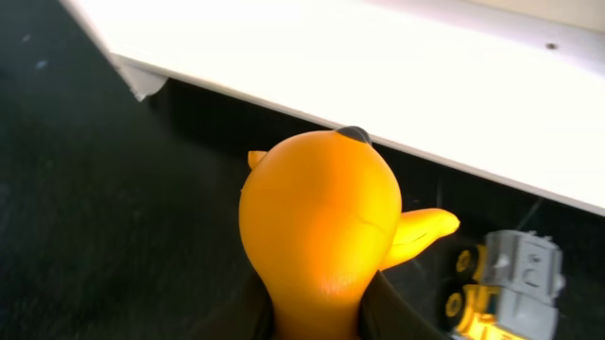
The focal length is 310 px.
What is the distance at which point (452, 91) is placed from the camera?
28.5 centimetres

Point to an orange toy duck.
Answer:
[321, 222]

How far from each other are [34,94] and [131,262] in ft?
0.948

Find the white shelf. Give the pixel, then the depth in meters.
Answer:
(378, 86), 0.289 meters

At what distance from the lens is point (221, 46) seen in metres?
0.314

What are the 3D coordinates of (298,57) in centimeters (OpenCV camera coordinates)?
(0.2, -11.4, 30.6)

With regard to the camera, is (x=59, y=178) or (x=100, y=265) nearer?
(x=100, y=265)

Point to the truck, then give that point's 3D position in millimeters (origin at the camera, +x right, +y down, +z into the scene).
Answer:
(510, 284), at (168, 89, 236)

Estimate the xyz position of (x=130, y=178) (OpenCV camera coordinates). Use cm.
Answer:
(-19.2, 1.0, 35.6)

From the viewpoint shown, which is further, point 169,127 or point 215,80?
point 169,127

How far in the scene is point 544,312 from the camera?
228 mm

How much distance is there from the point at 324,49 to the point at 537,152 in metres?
0.212

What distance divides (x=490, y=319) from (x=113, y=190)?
1.276 feet

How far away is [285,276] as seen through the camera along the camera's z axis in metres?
0.072

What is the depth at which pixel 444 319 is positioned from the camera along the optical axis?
11.32 inches

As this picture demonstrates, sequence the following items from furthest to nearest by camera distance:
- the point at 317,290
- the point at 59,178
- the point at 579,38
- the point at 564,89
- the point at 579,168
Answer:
the point at 59,178 > the point at 579,38 > the point at 564,89 > the point at 579,168 > the point at 317,290

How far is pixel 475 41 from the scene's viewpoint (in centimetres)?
31.0

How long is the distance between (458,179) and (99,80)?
1.590ft

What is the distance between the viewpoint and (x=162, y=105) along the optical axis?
1.322 ft

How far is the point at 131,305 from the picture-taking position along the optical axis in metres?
0.296
